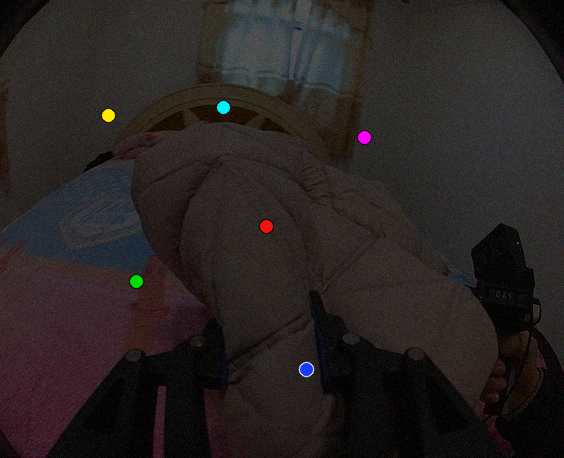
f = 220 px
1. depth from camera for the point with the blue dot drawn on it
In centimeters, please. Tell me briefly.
7.2 cm, roughly.
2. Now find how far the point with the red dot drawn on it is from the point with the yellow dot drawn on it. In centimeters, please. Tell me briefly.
About 196.1 cm.
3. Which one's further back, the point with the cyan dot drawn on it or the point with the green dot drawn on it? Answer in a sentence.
It's the point with the cyan dot drawn on it.
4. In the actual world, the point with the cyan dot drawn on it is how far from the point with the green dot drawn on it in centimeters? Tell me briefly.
About 148.1 cm, straight-line.
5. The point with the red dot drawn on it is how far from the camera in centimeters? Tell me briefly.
Somewhere near 9.7 cm.
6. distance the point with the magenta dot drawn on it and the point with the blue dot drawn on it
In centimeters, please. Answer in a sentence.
It's about 197.3 cm.
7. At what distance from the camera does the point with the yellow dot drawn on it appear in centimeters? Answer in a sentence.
That's 118.2 cm.
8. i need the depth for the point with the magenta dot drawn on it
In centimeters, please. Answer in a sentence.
The depth is 171.1 cm.
